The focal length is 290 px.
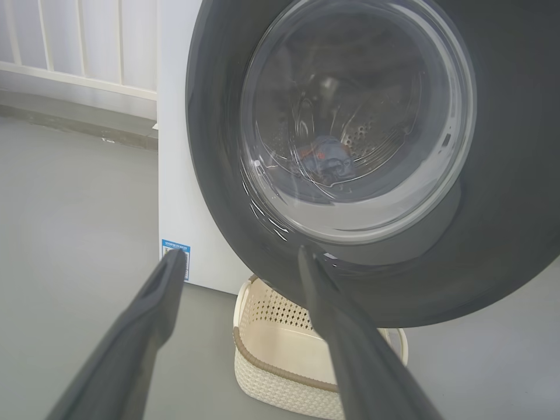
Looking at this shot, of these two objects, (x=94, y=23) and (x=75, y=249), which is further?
(x=94, y=23)

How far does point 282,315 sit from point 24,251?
2.256 feet

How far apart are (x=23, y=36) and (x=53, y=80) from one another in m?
0.235

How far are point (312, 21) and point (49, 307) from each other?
2.423 ft

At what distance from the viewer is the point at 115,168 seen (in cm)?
113.3

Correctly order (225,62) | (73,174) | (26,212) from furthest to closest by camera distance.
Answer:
(73,174)
(26,212)
(225,62)

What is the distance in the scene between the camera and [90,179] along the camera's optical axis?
40.28 inches

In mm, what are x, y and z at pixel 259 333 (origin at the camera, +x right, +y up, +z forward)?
(-45, -284, 629)

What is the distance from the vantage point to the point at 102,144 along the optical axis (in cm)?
131.9

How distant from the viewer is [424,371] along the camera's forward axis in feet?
2.113

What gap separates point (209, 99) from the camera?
442 mm

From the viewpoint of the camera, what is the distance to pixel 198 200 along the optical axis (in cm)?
55.7

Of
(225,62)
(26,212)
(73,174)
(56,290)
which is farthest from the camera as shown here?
(73,174)

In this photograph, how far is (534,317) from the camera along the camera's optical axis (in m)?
0.921

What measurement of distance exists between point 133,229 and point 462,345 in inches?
38.24

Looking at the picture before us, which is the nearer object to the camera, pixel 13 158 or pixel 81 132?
pixel 13 158

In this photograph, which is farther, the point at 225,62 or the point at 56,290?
the point at 56,290

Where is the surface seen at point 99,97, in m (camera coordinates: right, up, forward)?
(-0.968, 0.609, 1.451)

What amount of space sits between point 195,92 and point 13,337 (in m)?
0.574

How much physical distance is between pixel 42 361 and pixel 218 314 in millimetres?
349

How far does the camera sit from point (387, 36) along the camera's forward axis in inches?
16.76

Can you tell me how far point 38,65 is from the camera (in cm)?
135.4

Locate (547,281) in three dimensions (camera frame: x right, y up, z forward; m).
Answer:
(1.035, -0.277, 1.138)
